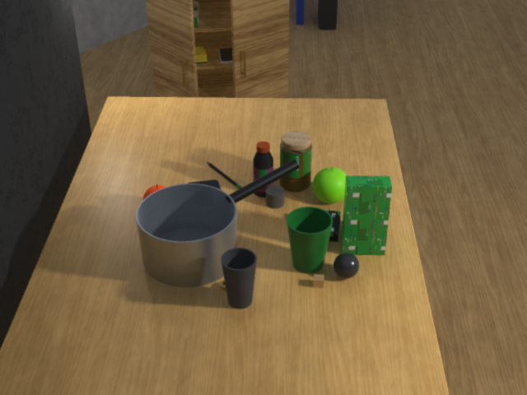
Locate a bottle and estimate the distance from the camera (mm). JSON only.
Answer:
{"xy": [262, 164], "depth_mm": 1721}

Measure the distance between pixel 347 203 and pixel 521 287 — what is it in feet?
4.486

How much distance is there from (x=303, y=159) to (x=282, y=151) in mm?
49

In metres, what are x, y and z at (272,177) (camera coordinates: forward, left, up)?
(1.606, -0.018, 0.042)

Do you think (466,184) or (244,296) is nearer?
(244,296)

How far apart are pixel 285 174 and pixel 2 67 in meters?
0.616

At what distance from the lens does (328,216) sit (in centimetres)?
153.0

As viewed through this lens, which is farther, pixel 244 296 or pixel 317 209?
pixel 317 209

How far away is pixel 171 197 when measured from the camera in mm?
1619

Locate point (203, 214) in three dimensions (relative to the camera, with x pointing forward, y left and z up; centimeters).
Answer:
(164.9, 12.8, -3.6)

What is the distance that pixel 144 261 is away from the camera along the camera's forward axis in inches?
60.94

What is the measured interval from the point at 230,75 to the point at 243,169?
70.75 inches

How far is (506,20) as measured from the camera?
4610 mm

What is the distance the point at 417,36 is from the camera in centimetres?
442.6

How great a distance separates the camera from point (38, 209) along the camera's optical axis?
1.794 m

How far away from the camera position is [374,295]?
149.5cm

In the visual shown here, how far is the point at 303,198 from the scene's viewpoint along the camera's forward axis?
1767mm

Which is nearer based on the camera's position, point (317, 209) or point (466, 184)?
point (317, 209)

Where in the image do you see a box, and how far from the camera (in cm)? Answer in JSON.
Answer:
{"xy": [366, 214], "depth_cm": 153.7}
